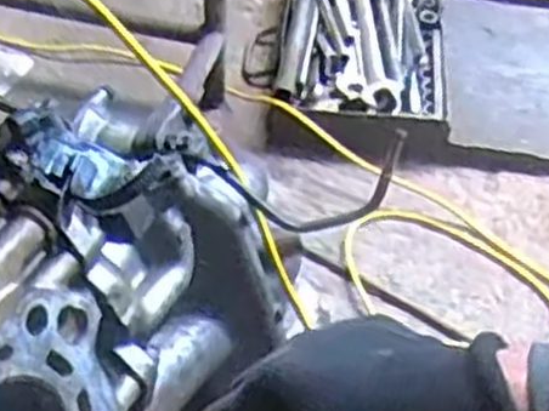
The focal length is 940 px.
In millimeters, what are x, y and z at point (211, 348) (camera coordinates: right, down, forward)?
(-37, 85, 552)

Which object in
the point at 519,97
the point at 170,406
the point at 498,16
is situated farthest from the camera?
the point at 498,16

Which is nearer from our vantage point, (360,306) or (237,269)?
(237,269)

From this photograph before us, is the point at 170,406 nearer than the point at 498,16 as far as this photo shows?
Yes

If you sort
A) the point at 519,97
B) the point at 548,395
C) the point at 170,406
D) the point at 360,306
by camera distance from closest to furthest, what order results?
the point at 548,395 < the point at 170,406 < the point at 360,306 < the point at 519,97

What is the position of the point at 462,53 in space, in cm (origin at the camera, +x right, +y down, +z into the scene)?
(24.2, -19.6, 122.5)

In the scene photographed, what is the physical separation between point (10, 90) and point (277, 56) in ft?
1.109

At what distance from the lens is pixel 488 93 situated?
46.14 inches

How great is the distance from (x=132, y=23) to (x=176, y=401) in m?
0.728

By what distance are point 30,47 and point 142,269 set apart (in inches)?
31.21

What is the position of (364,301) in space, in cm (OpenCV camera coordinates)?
(9.1, 9.6, 94.0)

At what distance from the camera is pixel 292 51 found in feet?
3.880

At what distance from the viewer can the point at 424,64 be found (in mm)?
1142

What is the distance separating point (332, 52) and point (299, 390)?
0.815 m

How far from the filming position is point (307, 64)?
1148 mm

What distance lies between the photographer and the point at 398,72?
112.2cm

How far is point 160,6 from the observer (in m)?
1.360

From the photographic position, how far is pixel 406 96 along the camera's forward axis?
1.112 metres

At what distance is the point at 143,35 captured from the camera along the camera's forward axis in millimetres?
1144

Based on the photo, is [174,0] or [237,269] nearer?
[237,269]

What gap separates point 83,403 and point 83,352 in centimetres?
2.4

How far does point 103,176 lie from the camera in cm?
43.4

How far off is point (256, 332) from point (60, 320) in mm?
179
